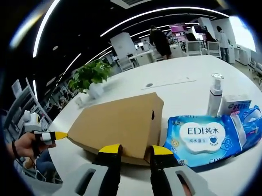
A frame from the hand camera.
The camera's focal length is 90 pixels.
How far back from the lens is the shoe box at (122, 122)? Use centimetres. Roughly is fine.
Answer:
~15 cm.
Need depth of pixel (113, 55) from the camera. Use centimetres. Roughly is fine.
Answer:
~554 cm.
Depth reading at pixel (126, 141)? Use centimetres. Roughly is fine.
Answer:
~12 cm.
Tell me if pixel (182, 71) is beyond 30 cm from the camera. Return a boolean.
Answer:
True
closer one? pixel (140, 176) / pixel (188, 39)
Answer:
Pixel (140, 176).
